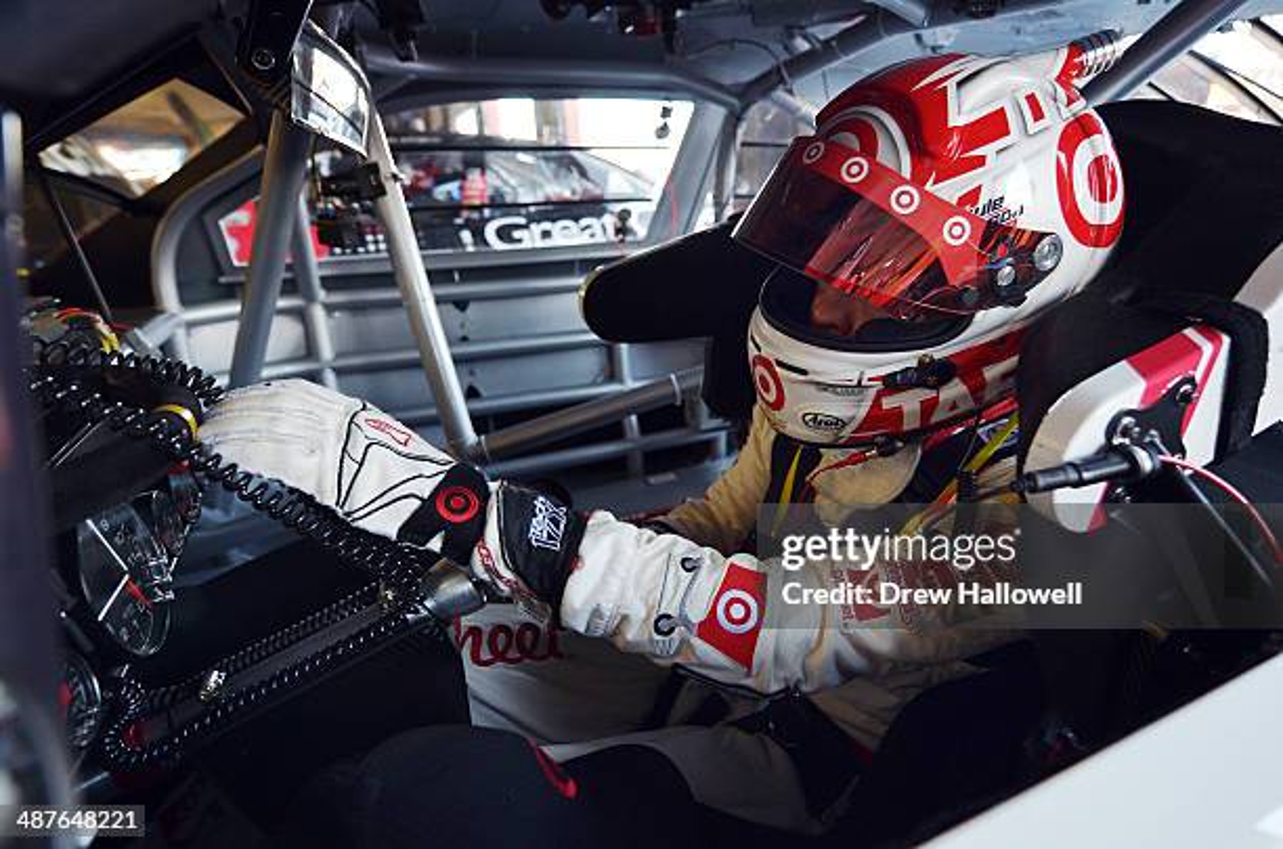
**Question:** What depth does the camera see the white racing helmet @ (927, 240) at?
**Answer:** 82.8 centimeters

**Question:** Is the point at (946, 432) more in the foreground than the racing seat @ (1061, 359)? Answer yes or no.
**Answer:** no

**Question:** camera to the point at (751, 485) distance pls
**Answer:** 107.3 centimeters

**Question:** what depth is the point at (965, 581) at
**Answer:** 79.4 centimeters

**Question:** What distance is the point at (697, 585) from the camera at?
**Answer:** 82.2 centimeters

